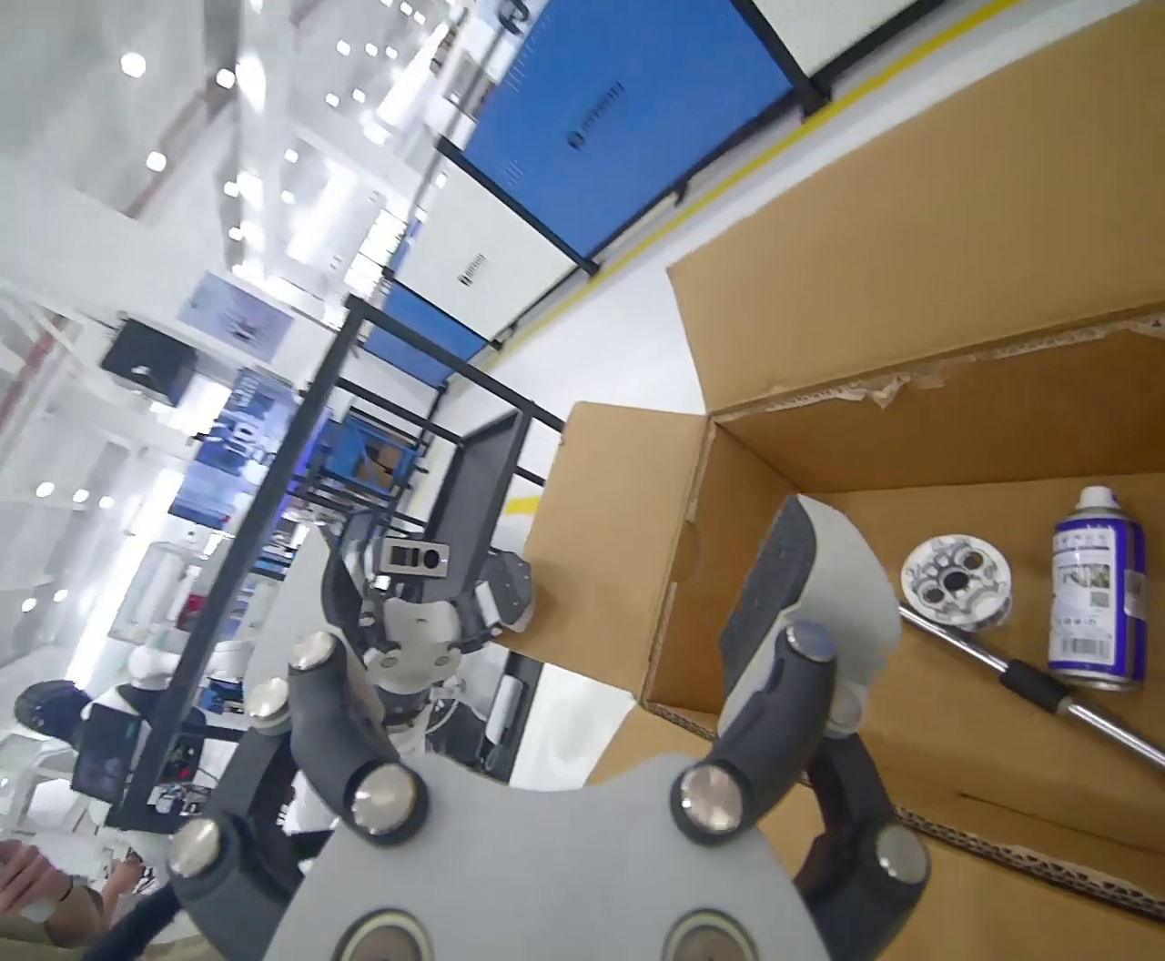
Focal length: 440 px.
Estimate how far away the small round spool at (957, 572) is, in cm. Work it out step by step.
Actual span ≈ 5.8 cm
Edge pixels: (957, 534), (957, 627)
Span in pixels = 627 - 534 = 93 px
Distance = focal length * actual span / span in pixels = 440 * 5.8 / 93 = 27.4 cm
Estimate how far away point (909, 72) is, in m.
1.39
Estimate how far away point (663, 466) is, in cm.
35.5
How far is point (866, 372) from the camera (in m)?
0.26
